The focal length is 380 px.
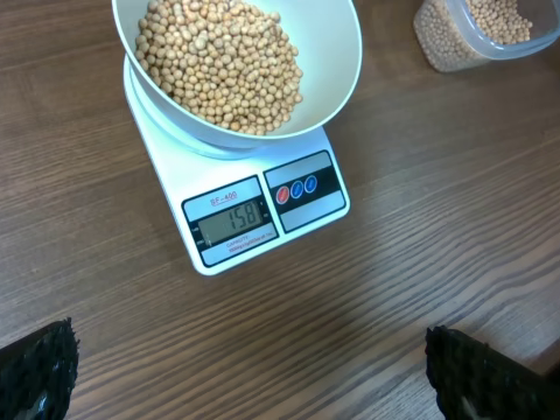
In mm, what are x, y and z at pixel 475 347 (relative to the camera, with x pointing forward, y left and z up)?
(85, -43, -30)

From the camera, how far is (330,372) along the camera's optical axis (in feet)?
1.08

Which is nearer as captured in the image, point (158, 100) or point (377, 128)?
point (158, 100)

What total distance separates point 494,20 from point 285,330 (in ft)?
1.39

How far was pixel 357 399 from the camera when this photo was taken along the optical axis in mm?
333

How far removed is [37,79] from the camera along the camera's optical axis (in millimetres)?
281

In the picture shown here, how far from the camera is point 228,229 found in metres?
0.30

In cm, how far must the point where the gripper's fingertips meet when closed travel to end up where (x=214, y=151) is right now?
20.7

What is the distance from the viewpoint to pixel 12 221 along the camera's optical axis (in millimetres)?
258

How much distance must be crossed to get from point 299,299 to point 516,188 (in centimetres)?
30.8

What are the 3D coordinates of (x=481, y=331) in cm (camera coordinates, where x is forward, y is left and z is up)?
(39.8, -20.7, -12.6)

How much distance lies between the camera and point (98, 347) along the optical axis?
0.26 m

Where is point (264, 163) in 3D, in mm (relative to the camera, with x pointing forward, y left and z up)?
(315, 14, 38)

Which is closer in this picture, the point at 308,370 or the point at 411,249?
the point at 308,370

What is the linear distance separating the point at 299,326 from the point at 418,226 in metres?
0.16

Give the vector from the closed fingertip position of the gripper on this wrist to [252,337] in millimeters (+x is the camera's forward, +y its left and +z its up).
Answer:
(213, 17, -70)

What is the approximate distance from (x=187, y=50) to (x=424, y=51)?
0.974ft

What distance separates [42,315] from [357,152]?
303 mm

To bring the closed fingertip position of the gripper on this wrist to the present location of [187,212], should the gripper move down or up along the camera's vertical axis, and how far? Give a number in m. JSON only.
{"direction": "up", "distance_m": 0.032}

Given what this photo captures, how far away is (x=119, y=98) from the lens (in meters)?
0.30

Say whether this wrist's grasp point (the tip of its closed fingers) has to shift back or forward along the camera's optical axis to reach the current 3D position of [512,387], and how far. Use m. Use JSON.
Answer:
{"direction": "back", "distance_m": 0.023}

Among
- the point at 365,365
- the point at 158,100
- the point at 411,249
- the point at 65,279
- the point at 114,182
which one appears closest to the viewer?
the point at 158,100

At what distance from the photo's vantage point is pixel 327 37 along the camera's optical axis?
11.66 inches

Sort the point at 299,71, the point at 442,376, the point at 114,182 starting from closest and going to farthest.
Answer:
1. the point at 442,376
2. the point at 114,182
3. the point at 299,71

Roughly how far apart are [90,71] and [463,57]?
0.36m

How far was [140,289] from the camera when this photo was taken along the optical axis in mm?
282

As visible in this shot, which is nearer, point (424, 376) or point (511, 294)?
point (424, 376)
